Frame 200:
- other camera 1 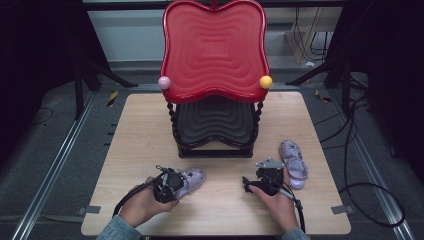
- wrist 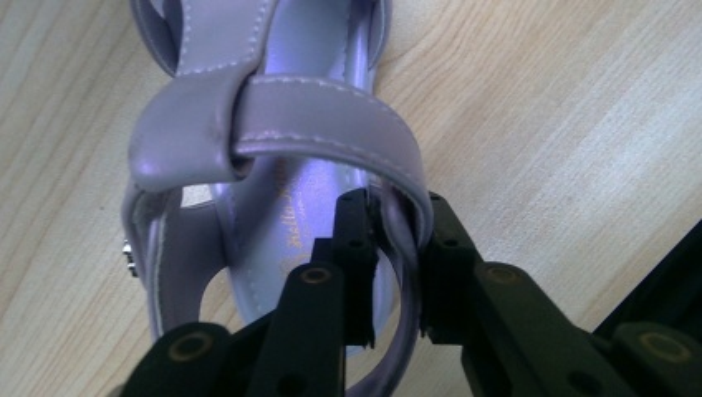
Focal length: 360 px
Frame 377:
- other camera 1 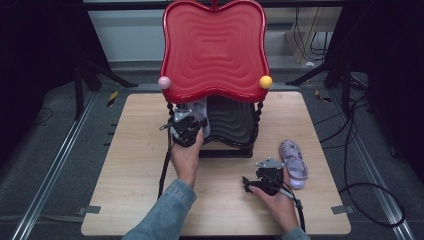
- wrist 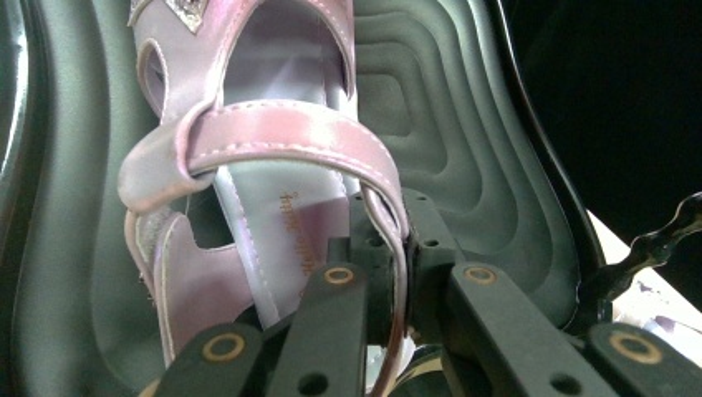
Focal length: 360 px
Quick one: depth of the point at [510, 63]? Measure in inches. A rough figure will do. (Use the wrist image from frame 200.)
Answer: 5 in
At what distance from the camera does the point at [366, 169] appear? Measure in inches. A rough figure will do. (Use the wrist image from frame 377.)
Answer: 3 in
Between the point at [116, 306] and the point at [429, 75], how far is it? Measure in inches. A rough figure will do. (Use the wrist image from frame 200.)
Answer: 6 in
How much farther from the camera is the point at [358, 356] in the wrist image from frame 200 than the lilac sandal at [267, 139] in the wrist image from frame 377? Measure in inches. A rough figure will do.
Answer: 3 in
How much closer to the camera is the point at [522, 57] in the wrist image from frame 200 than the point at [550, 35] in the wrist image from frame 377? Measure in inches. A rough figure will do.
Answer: 42 in
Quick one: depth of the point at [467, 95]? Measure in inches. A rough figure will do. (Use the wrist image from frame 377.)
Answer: 9 in
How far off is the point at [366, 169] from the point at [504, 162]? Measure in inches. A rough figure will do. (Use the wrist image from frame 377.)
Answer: 7 in
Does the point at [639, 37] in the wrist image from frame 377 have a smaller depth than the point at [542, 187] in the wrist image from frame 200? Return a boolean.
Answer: false
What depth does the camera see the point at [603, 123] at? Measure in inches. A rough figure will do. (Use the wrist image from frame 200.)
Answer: 5 in
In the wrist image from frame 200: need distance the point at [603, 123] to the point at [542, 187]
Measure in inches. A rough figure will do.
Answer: 1 in
